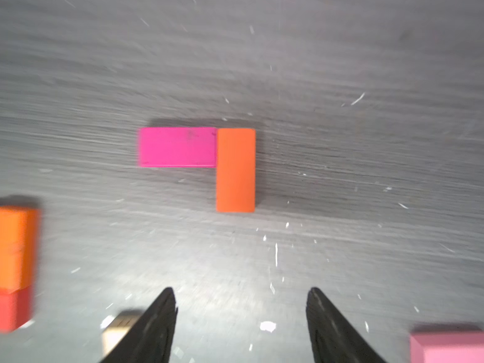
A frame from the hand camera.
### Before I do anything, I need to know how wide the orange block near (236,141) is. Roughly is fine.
That'd be about 3 cm.

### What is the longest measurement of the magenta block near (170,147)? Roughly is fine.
6 cm end to end.

